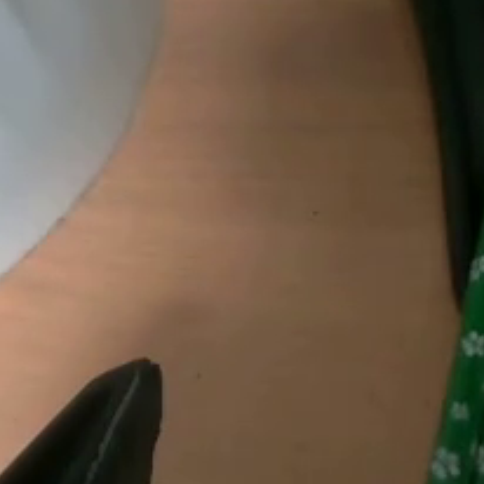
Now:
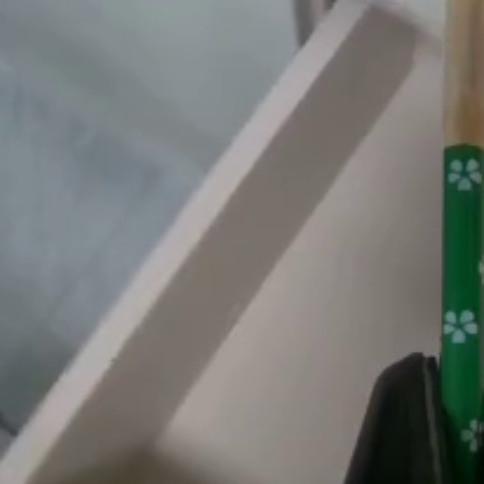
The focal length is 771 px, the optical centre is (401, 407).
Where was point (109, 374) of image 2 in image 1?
out of view
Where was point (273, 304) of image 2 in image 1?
out of view
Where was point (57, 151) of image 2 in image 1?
out of view
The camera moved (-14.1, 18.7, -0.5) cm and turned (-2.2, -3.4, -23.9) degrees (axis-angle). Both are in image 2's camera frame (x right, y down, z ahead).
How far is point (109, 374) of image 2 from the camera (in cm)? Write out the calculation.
Match in image 1: out of view, so can't triangulate
Estimated depth ≈ 40.6 cm
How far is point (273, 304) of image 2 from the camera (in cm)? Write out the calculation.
Match in image 1: out of view, so can't triangulate
Estimated depth ≈ 54.7 cm
